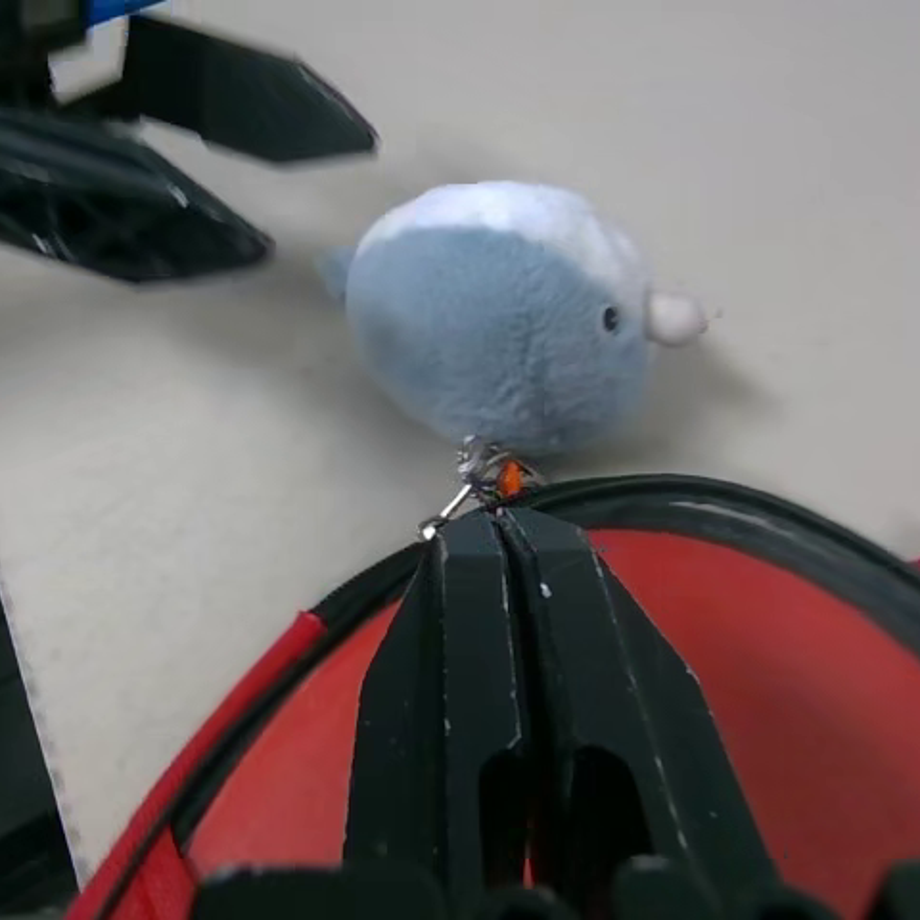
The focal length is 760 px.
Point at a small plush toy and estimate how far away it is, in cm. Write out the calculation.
Location: (512, 326)
Edges: (399, 207), (618, 427)
Size in the image = sqrt((618 - 399)^2 + (427 - 207)^2) = 310 px
Real size: about 7.6 cm
Distance from the camera = focal length * real size / size in the image = 760 * 7.6 / 310 = 18.6 cm
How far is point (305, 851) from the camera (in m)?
0.147
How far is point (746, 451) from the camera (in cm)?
20.7
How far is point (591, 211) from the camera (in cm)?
17.7
